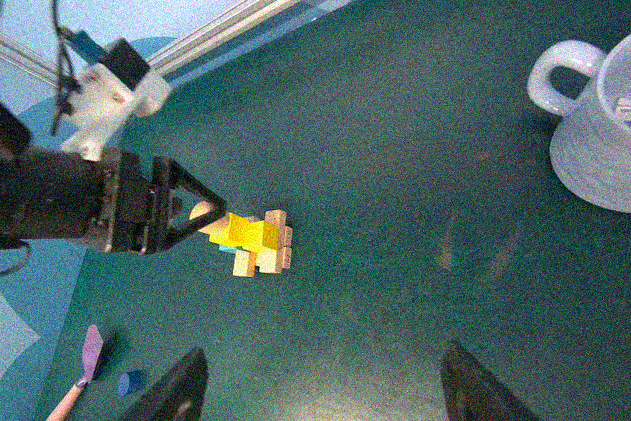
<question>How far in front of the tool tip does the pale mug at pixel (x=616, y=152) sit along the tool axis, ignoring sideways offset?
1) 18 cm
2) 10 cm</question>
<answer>2</answer>
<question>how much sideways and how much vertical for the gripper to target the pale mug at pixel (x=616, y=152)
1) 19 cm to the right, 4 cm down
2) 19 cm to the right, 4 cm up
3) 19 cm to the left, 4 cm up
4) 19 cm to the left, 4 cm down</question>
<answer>2</answer>
